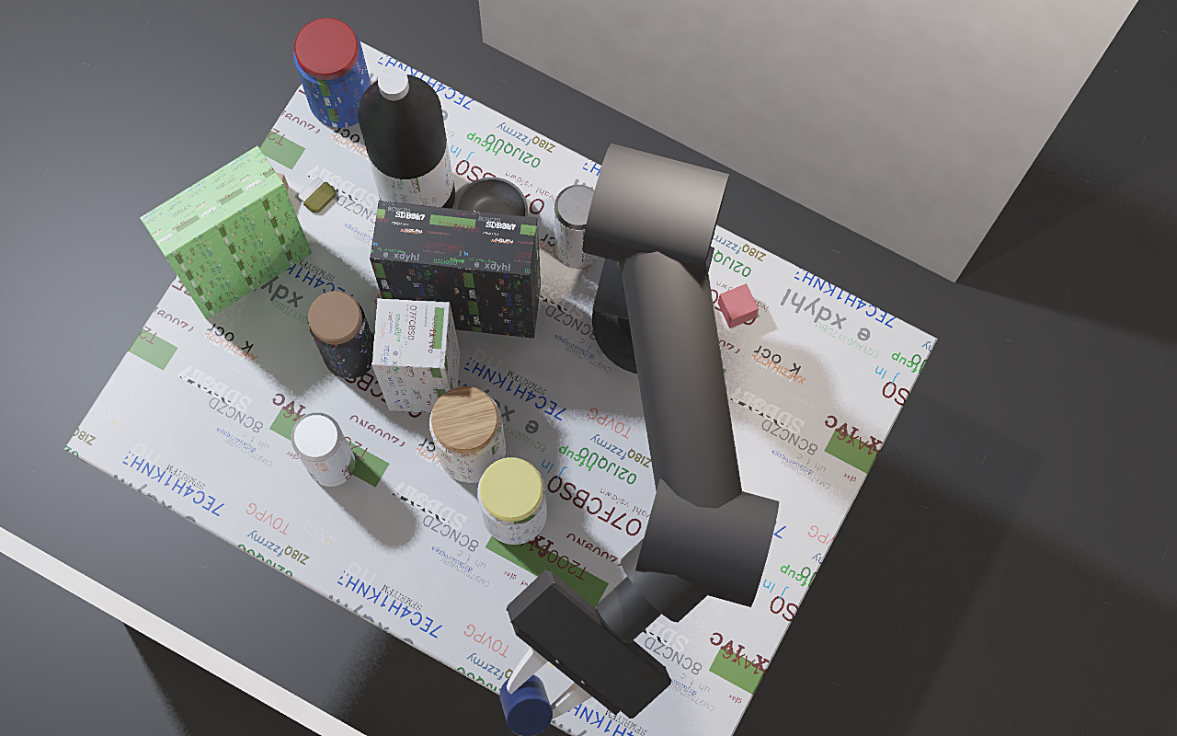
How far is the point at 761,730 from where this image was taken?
2.526m

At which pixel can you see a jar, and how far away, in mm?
(467,432), 1862 mm

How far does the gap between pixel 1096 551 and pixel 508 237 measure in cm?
118.7

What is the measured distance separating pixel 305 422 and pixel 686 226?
552 mm

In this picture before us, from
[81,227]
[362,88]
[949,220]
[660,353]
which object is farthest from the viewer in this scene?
[81,227]

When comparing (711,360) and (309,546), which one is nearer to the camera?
(711,360)

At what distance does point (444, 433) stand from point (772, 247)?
0.997 m

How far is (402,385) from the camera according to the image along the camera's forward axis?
75.18 inches

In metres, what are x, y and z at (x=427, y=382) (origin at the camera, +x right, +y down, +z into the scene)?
(-0.171, 0.015, 1.894)

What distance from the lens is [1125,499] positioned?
8.605 feet

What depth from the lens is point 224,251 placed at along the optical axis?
6.288 feet

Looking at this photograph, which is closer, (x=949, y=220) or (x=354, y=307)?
(x=354, y=307)

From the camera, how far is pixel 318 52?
1.983 m

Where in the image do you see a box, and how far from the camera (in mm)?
(229, 232), 1882 mm

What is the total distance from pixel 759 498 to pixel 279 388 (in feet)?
2.242

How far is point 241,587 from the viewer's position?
8.442ft

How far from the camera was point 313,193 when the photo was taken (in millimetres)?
2079

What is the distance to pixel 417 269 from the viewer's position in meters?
1.852

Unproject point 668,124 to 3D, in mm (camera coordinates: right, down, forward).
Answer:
(121, -371, 2732)
